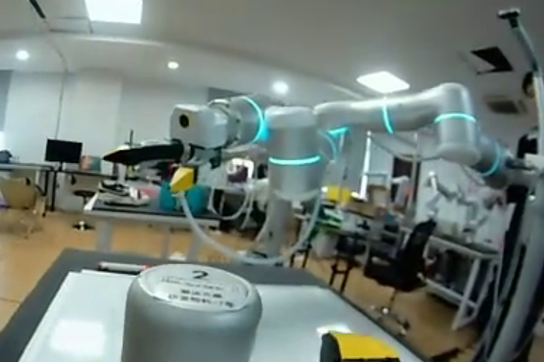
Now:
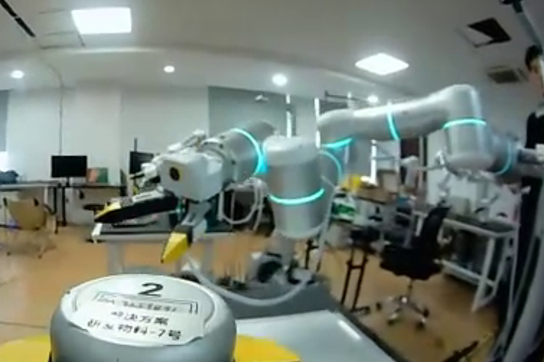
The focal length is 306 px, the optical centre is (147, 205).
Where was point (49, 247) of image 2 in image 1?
[36, 228]
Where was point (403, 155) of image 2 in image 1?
[395, 174]
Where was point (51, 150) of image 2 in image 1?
[47, 134]
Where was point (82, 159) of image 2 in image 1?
[77, 146]
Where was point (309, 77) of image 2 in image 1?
[309, 86]
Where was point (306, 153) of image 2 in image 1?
[306, 118]
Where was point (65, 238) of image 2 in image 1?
[52, 222]
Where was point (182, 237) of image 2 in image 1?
[188, 171]
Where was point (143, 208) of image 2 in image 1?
[150, 152]
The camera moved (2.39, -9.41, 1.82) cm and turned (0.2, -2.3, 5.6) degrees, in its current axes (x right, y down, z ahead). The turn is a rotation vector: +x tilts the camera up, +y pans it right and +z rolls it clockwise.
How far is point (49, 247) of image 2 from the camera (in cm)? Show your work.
In image 1: (36, 228)
Lens distortion: small
With the camera's turn undone = (36, 228) rotated by (-0.2, 2.3, -5.6) degrees = (52, 239)
Parallax in y = 239 - 247 = -8 px, too small to triangulate
Estimated depth: about 386.1 cm
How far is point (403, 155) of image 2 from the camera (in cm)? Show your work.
In image 1: (395, 174)
Lens distortion: too large to triangulate
Estimated depth: about 392.7 cm
